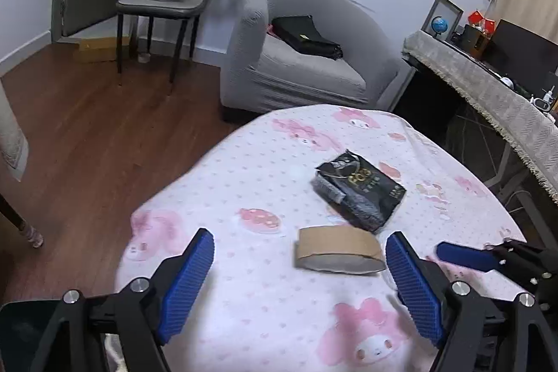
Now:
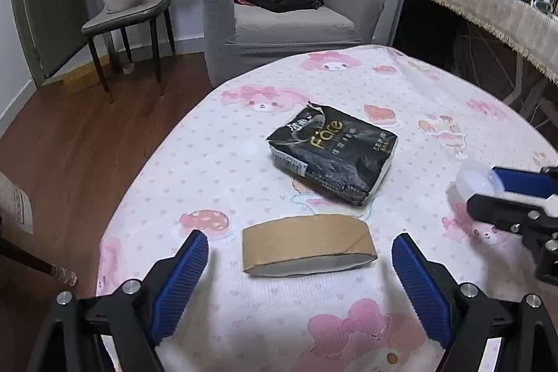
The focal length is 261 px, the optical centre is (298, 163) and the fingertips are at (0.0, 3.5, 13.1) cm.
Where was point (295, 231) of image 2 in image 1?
[342, 236]
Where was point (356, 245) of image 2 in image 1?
[377, 254]
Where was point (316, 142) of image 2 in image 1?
[352, 180]
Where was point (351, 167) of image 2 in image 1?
[375, 204]
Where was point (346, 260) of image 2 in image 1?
[366, 264]
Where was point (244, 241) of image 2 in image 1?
[301, 236]
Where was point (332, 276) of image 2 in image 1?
[351, 277]
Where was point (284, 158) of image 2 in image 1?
[327, 186]
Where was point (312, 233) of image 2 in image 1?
[350, 239]
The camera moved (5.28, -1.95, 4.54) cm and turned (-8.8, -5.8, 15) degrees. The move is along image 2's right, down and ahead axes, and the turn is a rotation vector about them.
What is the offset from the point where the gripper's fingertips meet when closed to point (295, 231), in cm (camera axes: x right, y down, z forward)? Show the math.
Match in image 1: (342, 236)
Lens distortion: small
Without the rotation = (342, 236) rotated by (8.8, 5.8, -15) degrees = (380, 179)
Disparity in x = 380 - 295 = 85 px
Pixels from centre = 380 - 298 = 82 px
Depth = (focal length * move right - pixels from centre * move ahead) / disparity = (261 * 5.28 - 82 * 4.54) / 85 = (1378.08 - 372.28) / 85 = 1005.8 / 85 = 11.8 cm
Right of the camera = (x - centre x) * depth / focal length = (295 - 298) * 11.8 / 261 = -0.1 cm
Down from the camera = (y - centre y) * depth / focal length = (231 - 163) * 11.8 / 261 = 3.1 cm
From the fingertips = (right, down, depth) - fingertips = (-0.1, 3.1, 11.8) - (0.0, 3.5, 13.1) = (-0.1, -0.4, -1.3) cm
Between the fingers? yes
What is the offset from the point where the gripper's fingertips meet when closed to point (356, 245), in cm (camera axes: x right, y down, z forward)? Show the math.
Match in image 1: (377, 254)
Lens distortion: too large to triangulate
Estimated depth: about 11.4 cm
Right of the camera: about 2.7 cm
Down from the camera: about 3.7 cm
From the fingertips = (right, down, depth) - fingertips = (2.7, 3.7, 11.4) - (0.0, 3.5, 13.1) = (2.7, 0.2, -1.7) cm
Between the fingers? maybe
